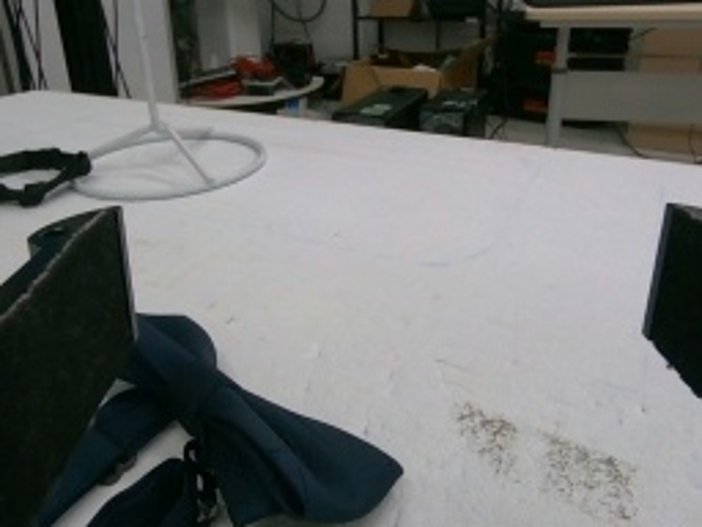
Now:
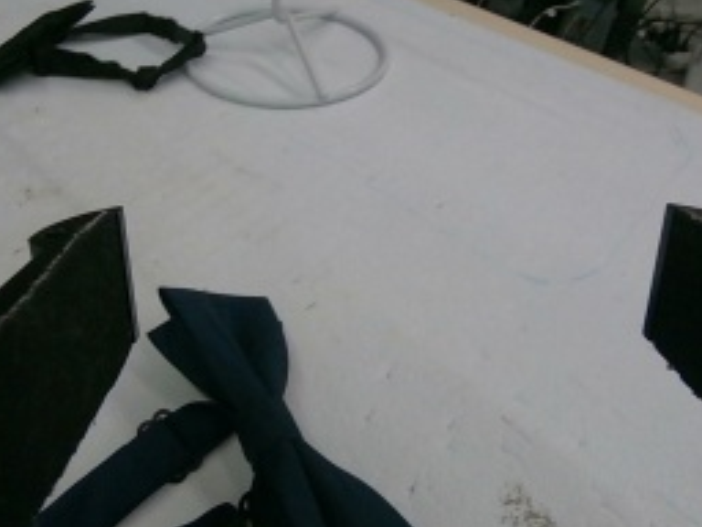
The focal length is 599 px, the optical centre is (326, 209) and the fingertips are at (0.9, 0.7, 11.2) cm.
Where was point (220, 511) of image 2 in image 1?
[167, 466]
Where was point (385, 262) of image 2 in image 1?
[295, 278]
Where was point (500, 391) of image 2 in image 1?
[429, 342]
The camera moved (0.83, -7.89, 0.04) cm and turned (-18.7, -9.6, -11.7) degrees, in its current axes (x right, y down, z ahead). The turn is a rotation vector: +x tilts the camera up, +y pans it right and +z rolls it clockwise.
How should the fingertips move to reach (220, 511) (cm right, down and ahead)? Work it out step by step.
In image 1: (167, 466)
Lens distortion: small
With the camera's turn undone = (167, 466) rotated by (18.7, 9.6, 11.7) degrees = (254, 229)
Shift in y = 229 - 511 = -282 px
Pixels from centre = 229 - 209 = 20 px
Depth = (focal length · move down - pixels from centre · move ahead) / shift = (599 · (-7.89) - 20 · 0.04) / (-282) = (-4726.11 - 0.8) / (-282) = -4726.91 / (-282) = 16.8 cm
Right of the camera = (x - centre x) · depth / focal length = (220 - 326) · 16.8 / 599 = -3.0 cm
Down from the camera = (y - centre y) · depth / focal length = (511 - 209) · 16.8 / 599 = 8.5 cm
Offset = (right, down, depth) - fingertips = (-3.0, 8.5, 16.8) - (0.9, 0.7, 11.2) = (-3.9, 7.8, 5.6) cm
If I closed now, would that point be between the fingertips? no
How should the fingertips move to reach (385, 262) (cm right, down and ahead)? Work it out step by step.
In image 1: (295, 278)
Lens distortion: small
With the camera's turn undone = (295, 278) rotated by (18.7, 9.6, 11.7) degrees = (403, 84)
Shift in y = 84 - 262 = -178 px
Pixels from centre = 84 - 209 = -125 px
Depth = (focal length · move down - pixels from centre · move ahead) / shift = (599 · (-7.89) - (-125) · 0.04) / (-178) = (-4726.11 - (-5)) / (-178) = -4721.11 / (-178) = 26.5 cm
Right of the camera = (x - centre x) · depth / focal length = (385 - 326) · 26.5 / 599 = 2.6 cm
Down from the camera = (y - centre y) · depth / focal length = (262 - 209) · 26.5 / 599 = 2.3 cm
Offset = (right, down, depth) - fingertips = (2.6, 2.3, 26.5) - (0.9, 0.7, 11.2) = (1.7, 1.6, 15.3) cm
If I closed now, would that point be between the fingertips? no
